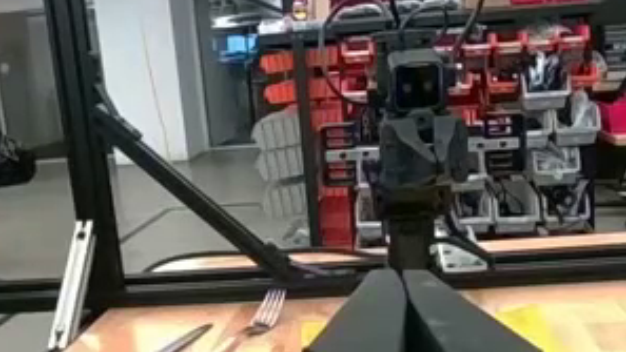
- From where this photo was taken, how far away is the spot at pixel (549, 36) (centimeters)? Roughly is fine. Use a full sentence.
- From the lens, the spot at pixel (549, 36) is about 237 centimetres away.
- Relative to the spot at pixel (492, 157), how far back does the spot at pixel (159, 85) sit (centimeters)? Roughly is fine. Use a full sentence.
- Taking the spot at pixel (492, 157) as the reference, the spot at pixel (159, 85) is farther away by 279 centimetres.
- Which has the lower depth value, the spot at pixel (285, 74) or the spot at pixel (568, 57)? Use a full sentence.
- Between the spot at pixel (285, 74) and the spot at pixel (568, 57), the one closer to the camera is the spot at pixel (568, 57).
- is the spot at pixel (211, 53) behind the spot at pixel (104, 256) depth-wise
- yes
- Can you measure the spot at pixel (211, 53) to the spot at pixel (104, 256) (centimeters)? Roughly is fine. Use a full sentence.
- From the spot at pixel (211, 53) to the spot at pixel (104, 256) it is 470 centimetres.
